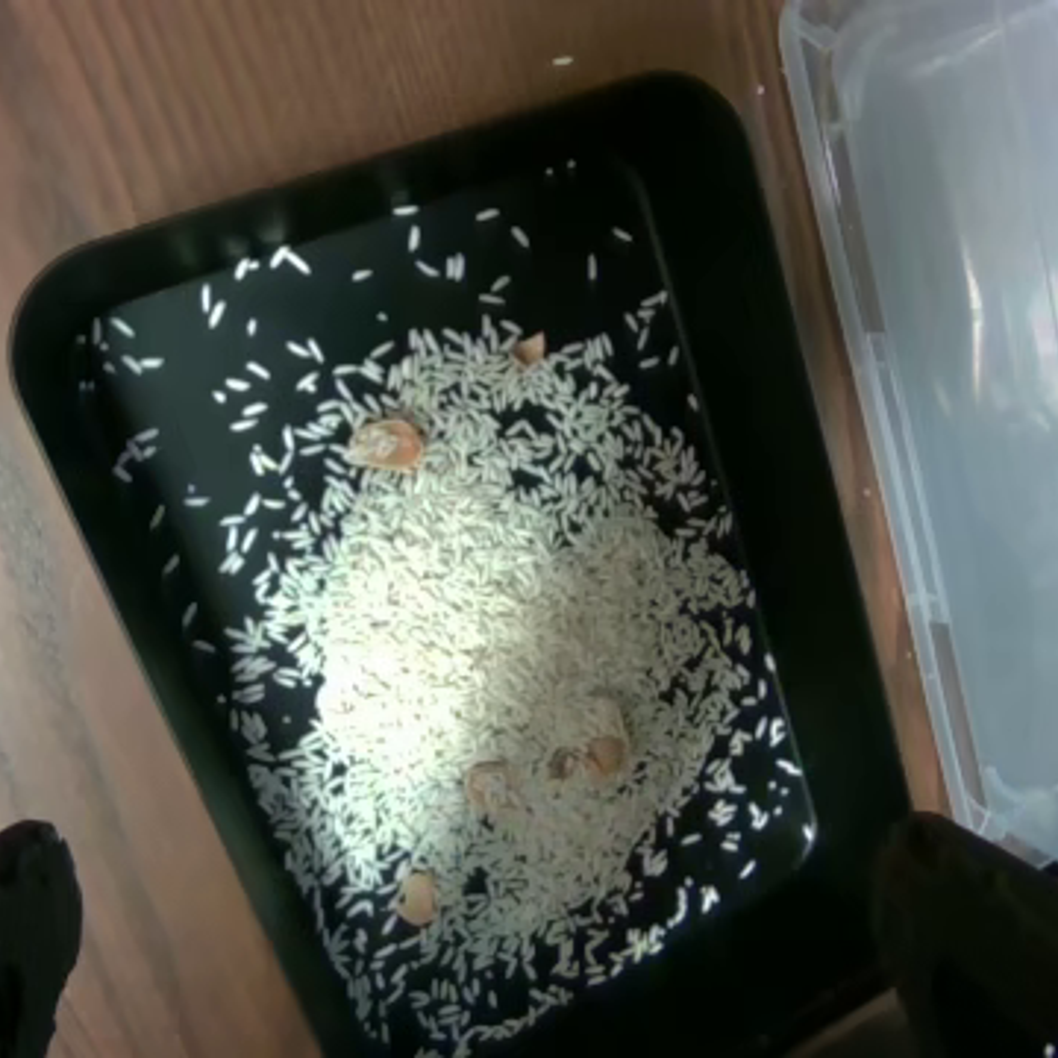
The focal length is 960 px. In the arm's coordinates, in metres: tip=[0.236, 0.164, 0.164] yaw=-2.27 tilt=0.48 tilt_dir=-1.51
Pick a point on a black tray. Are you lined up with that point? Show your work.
Black tray: at (759, 974)
Where the gripper would land: (241, 575)
Offset right in the picture ≈ 0.167 m
Offset up in the picture ≈ -0.146 m
Picture right, in the arm's axes = (cos(yaw), sin(yaw)) = (cos(-2.27), sin(-2.27)) = (-0.644, -0.765)
Picture up, in the arm's axes = (-sin(yaw), cos(yaw)) = (0.765, -0.644)
Move = offset right × picture right + offset up × picture up = 0.167 × (-0.644, -0.765) + (-0.146) × (0.765, -0.644) = (-0.219, -0.034) m
Goal = tip + move = (0.236, 0.164) + (-0.219, -0.034) = (0.017, 0.130) m
Length of the move = √((-0.219)² + (-0.034)²) = 0.222 m
Lined up (within 0.02 m)? 0.222 ≥ 0.02, so no
